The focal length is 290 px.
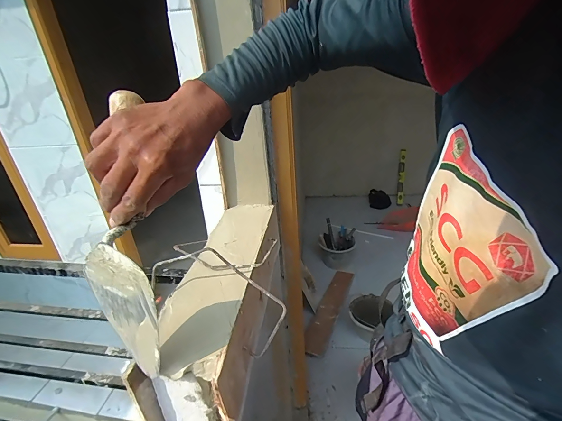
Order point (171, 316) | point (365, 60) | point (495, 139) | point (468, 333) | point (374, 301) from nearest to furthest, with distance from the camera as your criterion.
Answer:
1. point (495, 139)
2. point (468, 333)
3. point (365, 60)
4. point (171, 316)
5. point (374, 301)

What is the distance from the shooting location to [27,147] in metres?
1.51

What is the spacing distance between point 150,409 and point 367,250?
2.06m

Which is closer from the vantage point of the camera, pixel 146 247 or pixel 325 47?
pixel 325 47

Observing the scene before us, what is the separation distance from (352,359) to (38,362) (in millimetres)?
1558

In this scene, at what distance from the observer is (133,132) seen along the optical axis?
0.889 feet

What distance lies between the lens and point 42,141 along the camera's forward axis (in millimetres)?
1490

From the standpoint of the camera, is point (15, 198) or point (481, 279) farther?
point (15, 198)

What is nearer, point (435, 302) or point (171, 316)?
point (435, 302)

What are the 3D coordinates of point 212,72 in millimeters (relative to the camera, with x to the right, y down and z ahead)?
(-77, -156, 328)

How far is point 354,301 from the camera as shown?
5.316ft

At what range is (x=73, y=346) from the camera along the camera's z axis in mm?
1298

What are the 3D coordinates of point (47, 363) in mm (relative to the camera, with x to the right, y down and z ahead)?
(-1165, 765, 1449)

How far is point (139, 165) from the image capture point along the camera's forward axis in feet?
0.88

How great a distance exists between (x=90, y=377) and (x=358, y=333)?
51.12 inches

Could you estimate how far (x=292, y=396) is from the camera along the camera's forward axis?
111.6cm

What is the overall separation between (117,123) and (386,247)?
219.6cm

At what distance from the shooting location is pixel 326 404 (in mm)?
1242

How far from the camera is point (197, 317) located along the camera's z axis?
40.2 centimetres

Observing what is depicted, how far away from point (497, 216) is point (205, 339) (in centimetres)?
33.4

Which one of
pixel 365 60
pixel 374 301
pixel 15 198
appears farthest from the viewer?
pixel 15 198

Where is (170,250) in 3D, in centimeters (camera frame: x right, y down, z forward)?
(-25.7, 9.3, 67.4)

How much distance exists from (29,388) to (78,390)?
0.26 m
